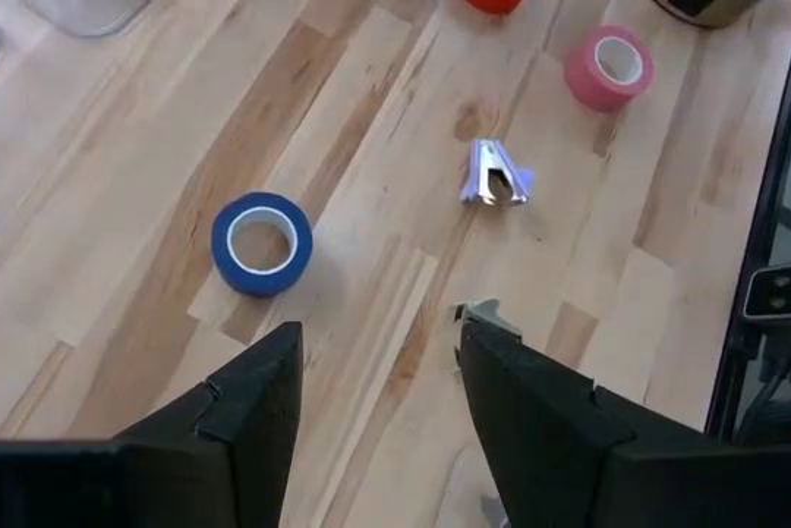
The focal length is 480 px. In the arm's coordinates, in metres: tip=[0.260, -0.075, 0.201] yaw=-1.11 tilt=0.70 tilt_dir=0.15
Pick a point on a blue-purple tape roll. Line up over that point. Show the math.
Blue-purple tape roll: at (260, 244)
Going straight down, the gripper lands at: (276, 395)
Error right in the picture: about -0.015 m
Error up in the picture: about 0.094 m
Picture right, in the arm's axes = (cos(yaw), sin(yaw)) = (cos(-1.11), sin(-1.11)) = (0.445, -0.896)
Picture up, in the arm's axes = (-sin(yaw), cos(yaw)) = (0.896, 0.445)
Move = error right * picture right + error up * picture up = -0.015 * (0.445, -0.896) + 0.094 * (0.896, 0.445) = (0.078, 0.055) m
New position = tip + move = (0.260, -0.075) + (0.078, 0.055) = (0.338, -0.020) m
Distance to move = sqrt(0.078^2 + 0.055^2) = 0.095 m
Lined up to begin with (within 0.02 m)? 0.095 >= 0.02, so no
